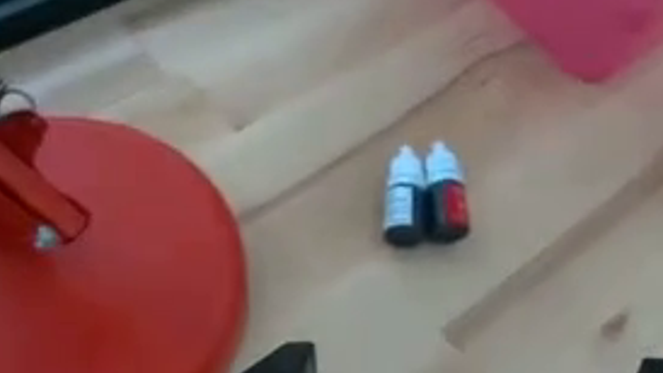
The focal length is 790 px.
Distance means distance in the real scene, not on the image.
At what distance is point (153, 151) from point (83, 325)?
8.2 cm

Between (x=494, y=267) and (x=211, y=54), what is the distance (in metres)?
0.17

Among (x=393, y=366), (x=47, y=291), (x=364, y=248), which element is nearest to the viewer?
(x=47, y=291)

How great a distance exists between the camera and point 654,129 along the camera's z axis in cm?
40.4

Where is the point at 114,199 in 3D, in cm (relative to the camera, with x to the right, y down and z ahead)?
(-8.4, 0.6, 31.9)

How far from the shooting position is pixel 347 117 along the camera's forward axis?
387 millimetres

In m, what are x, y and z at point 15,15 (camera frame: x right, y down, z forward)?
(-0.145, -0.078, 0.385)

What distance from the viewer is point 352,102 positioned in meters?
0.39

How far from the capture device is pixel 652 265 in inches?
14.13

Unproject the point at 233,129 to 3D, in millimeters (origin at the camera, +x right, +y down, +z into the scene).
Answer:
(-45, -26, 376)

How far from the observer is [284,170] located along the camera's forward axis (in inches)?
14.45

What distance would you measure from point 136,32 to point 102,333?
0.561 feet

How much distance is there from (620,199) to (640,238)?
0.073 ft

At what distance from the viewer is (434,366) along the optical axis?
0.32m

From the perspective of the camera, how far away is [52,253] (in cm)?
30.1

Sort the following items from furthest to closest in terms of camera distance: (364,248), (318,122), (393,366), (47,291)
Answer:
1. (318,122)
2. (364,248)
3. (393,366)
4. (47,291)

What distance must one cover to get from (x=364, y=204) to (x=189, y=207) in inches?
3.19

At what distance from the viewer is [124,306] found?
29.5 cm

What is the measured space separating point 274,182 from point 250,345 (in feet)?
0.26

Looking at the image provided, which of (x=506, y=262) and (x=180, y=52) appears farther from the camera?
(x=180, y=52)

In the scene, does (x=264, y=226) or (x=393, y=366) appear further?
(x=264, y=226)

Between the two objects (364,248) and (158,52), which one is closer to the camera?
(364,248)

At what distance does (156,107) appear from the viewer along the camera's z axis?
1.241 feet
